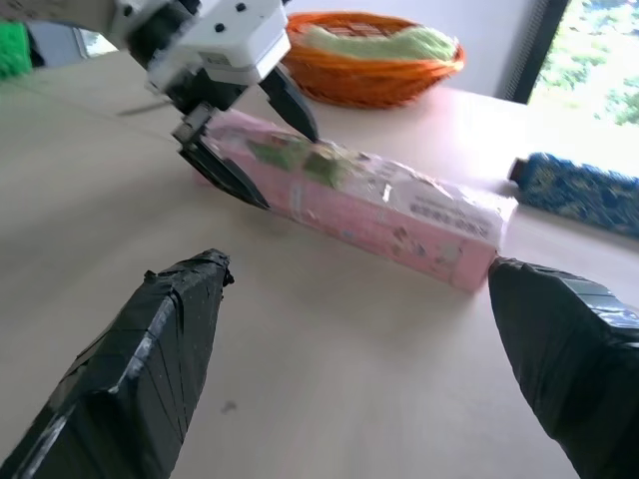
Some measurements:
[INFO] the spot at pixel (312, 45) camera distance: 0.535 meters
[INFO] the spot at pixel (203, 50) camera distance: 0.210 meters
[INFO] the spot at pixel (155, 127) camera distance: 0.453 meters
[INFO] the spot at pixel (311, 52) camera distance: 0.488 meters
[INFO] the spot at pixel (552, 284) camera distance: 0.075 meters
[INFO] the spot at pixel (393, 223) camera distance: 0.266 meters
